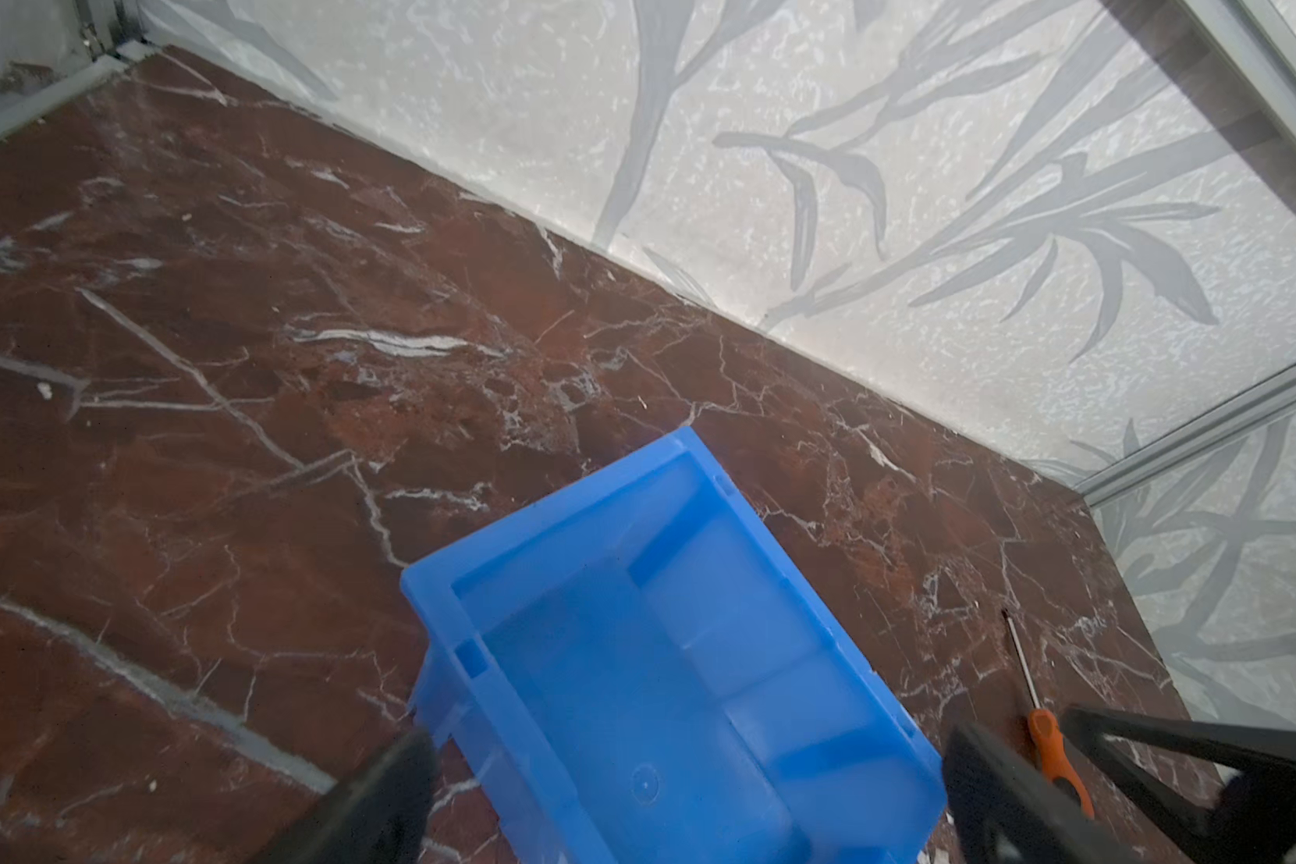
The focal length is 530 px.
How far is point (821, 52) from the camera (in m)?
0.425
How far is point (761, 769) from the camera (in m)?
0.316
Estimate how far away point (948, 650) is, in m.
0.460
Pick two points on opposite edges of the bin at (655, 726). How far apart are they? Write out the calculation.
Physical span ≈ 17.5 cm
Edges: (510, 845), (833, 617)
Apparent span = √((833 - 510)² + (845 - 617)²) = 395 px
